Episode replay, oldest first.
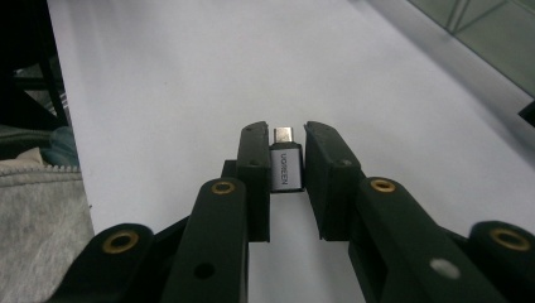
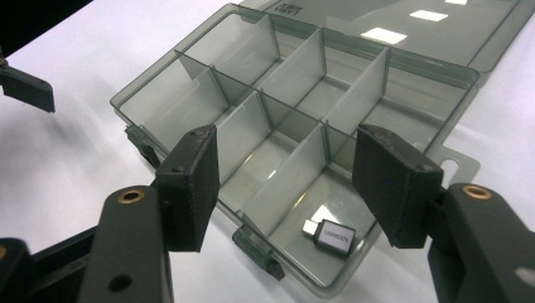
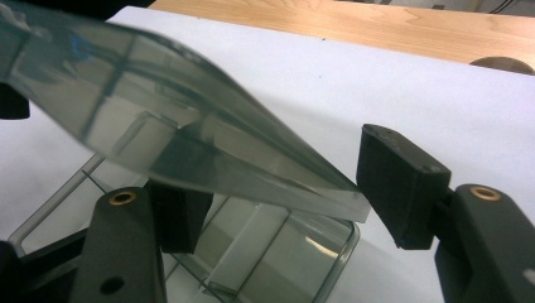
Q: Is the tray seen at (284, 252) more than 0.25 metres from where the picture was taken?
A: no
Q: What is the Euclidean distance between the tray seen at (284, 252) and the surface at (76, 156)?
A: Estimated: 0.247 metres.
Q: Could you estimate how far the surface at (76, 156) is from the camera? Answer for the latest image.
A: Looks like 0.287 metres.
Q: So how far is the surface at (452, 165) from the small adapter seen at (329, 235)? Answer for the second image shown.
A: Approximately 0.066 metres.
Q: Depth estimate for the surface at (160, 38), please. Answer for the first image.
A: Maybe 0.176 metres.
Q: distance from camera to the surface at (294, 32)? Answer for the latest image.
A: The camera is 0.346 metres from the surface at (294, 32).
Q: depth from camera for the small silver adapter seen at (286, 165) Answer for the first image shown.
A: 0.094 metres, roughly.
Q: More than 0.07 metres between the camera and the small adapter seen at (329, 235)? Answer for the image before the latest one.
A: yes
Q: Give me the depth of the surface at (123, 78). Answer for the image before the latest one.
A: Roughly 0.290 metres.
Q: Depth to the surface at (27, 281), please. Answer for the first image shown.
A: That's 0.170 metres.
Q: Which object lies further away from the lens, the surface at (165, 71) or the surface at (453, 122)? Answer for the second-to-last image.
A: The surface at (165, 71) is further.
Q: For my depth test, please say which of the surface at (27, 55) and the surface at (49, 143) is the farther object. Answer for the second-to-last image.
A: The surface at (27, 55) is farther.
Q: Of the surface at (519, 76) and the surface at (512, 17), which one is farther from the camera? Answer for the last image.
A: Looks like the surface at (512, 17).
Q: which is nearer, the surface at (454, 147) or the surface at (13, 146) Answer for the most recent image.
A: Should be the surface at (454, 147).
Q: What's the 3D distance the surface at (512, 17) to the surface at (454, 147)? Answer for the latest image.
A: ~0.184 metres
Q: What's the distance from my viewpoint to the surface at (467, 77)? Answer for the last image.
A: Approximately 0.213 metres.
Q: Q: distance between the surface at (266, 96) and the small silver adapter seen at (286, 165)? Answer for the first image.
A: My estimate is 0.056 metres.
